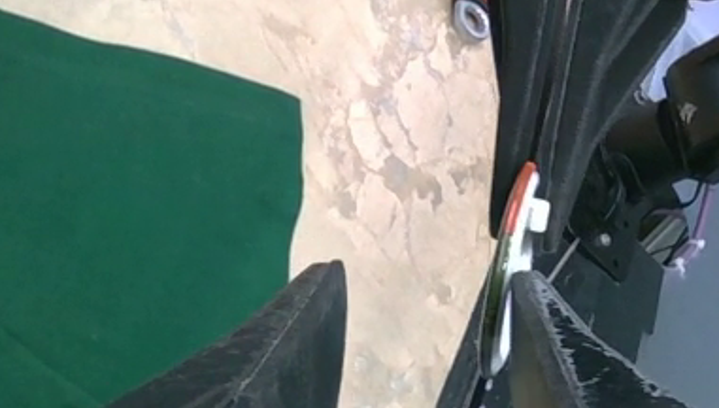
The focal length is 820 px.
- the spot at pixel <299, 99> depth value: 0.46 meters.
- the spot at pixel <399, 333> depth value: 0.46 meters.
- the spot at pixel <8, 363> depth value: 0.33 meters.
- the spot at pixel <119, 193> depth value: 0.38 meters.
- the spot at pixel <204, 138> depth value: 0.42 meters.
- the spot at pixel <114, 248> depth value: 0.37 meters.
